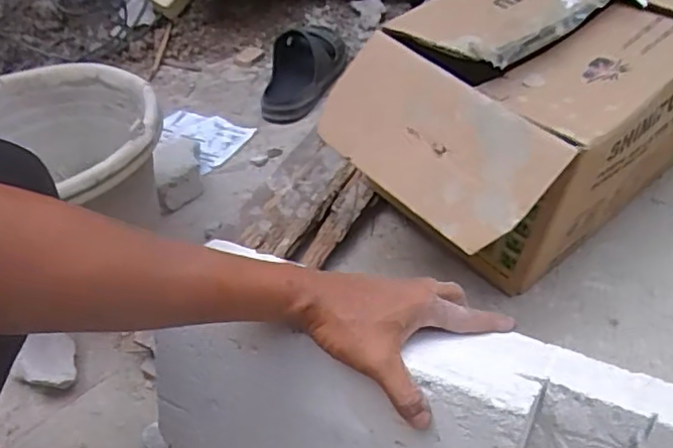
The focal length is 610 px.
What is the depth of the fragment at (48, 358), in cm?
71.6
